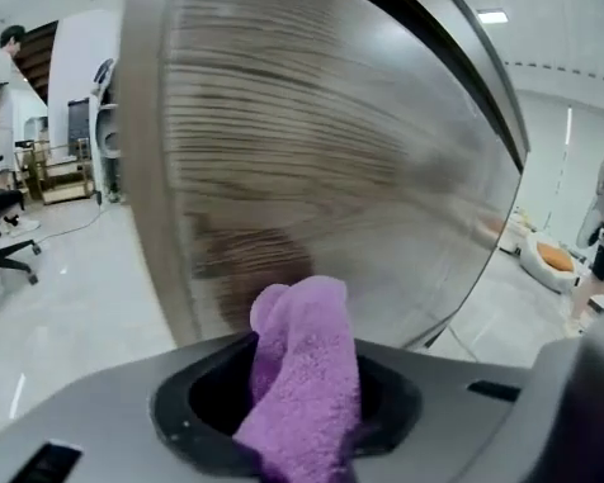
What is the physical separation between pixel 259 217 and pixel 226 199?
0.02 m

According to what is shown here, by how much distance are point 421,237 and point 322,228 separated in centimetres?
12.4

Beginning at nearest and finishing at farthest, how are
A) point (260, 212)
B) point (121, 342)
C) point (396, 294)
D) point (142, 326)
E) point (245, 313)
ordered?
1. point (260, 212)
2. point (245, 313)
3. point (396, 294)
4. point (121, 342)
5. point (142, 326)

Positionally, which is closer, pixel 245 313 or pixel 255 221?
pixel 255 221

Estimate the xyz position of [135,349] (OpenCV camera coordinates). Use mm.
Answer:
(-538, 365, 442)

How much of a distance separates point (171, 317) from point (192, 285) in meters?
0.03

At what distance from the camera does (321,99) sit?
0.242ft

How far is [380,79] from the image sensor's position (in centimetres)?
8.2

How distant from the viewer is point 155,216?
0.06 meters

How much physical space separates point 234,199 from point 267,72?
0.176 feet

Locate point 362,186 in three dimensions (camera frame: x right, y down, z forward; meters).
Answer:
(0.035, -0.031, 0.108)

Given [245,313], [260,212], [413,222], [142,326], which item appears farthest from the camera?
[142,326]

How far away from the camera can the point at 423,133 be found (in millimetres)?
114

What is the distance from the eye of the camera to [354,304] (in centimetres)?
17.2

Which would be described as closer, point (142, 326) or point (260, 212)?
point (260, 212)

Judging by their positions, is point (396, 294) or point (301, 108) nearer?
point (301, 108)

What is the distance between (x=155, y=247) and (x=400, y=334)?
0.39 metres

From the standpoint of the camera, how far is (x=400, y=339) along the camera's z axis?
1.134 ft

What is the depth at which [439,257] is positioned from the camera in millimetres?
228

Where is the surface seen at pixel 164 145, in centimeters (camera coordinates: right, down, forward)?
(-4.9, -3.6, 5.5)

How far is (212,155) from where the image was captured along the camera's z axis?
0.07 m

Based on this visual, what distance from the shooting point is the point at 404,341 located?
37.8cm

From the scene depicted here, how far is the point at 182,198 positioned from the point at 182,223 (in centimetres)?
1.1
